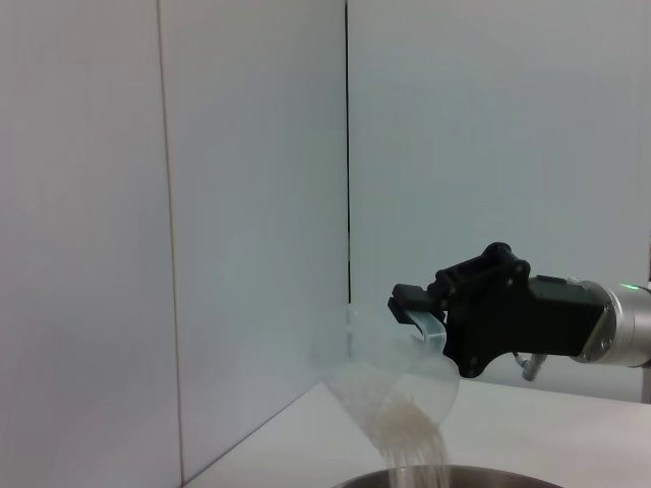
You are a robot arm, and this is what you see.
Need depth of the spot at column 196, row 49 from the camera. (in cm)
57.6
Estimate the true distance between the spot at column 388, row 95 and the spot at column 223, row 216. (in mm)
349
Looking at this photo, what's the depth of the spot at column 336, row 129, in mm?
861
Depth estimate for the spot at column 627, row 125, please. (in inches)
29.1
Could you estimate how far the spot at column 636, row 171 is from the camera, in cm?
74.4
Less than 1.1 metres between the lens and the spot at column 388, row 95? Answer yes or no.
Yes
